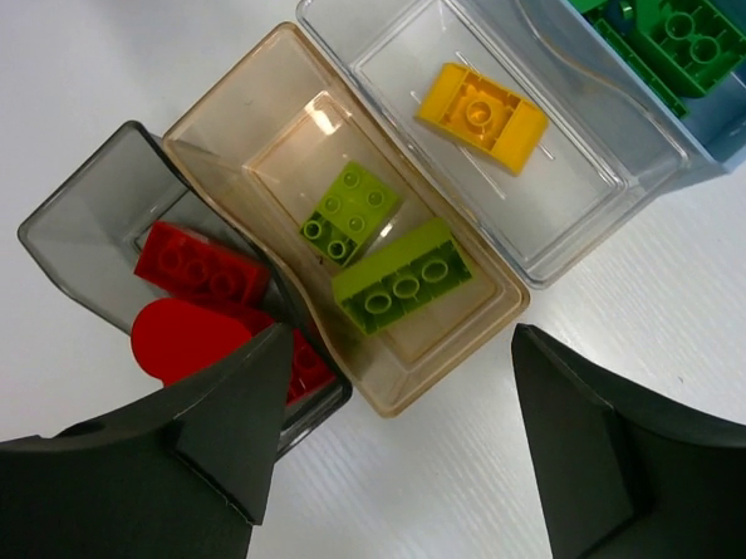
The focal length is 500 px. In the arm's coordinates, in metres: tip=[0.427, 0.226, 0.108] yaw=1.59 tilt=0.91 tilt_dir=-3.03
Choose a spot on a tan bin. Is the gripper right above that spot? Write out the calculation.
Tan bin: at (251, 131)
Where the gripper would land: (430, 314)
Gap right in the picture ~ -0.091 m
Gap up in the picture ~ 0.097 m
Picture right, in the arm's axes = (cos(yaw), sin(yaw)) = (cos(1.59), sin(1.59)) = (-0.019, 1.000)
Picture up, in the arm's axes = (-sin(yaw), cos(yaw)) = (-1.000, -0.019)
Move = gap right * picture right + gap up * picture up = -0.091 * (-0.019, 1.000) + 0.097 * (-1.000, -0.019) = (-0.095, -0.093) m
New position = tip + move = (0.427, 0.226) + (-0.095, -0.093) = (0.332, 0.133) m
Distance to move = sqrt((-0.095)**2 + (-0.093)**2) = 0.133 m
Lined up (within 0.02 m)? 0.133 >= 0.02, so no
